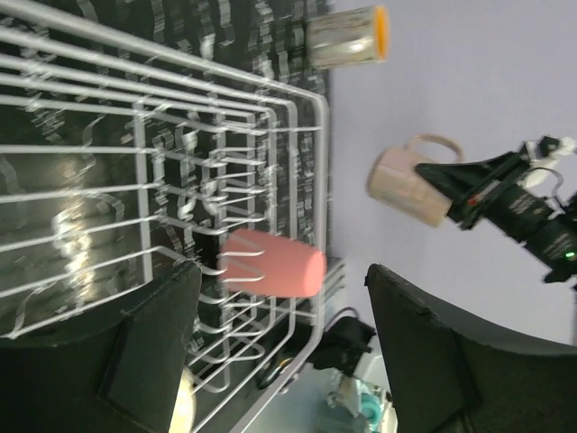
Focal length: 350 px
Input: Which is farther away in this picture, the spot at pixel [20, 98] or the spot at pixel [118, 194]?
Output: spot at pixel [118, 194]
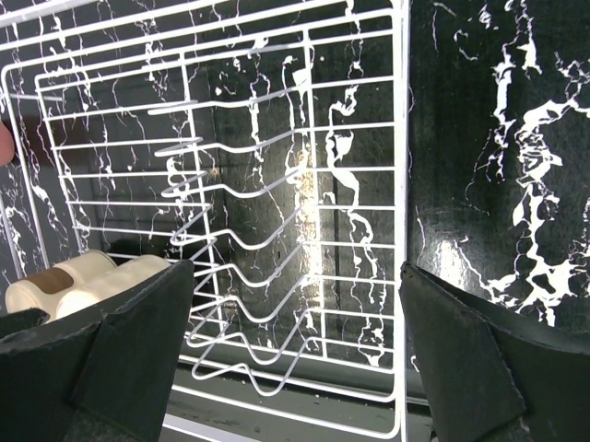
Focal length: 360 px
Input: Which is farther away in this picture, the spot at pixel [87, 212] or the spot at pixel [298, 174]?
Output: spot at pixel [87, 212]
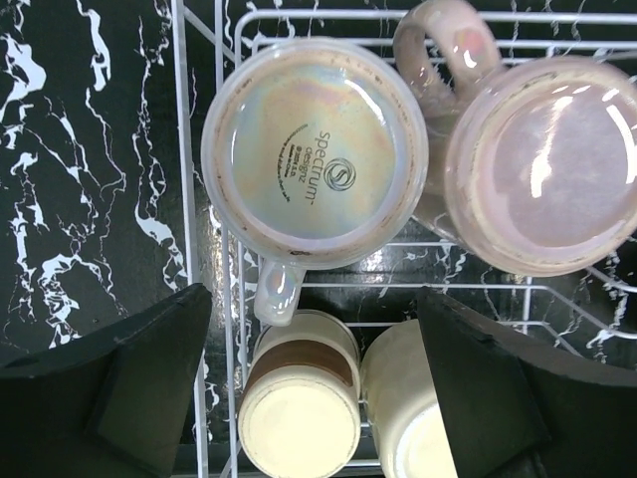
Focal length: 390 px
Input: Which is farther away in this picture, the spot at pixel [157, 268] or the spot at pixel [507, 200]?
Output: spot at pixel [157, 268]
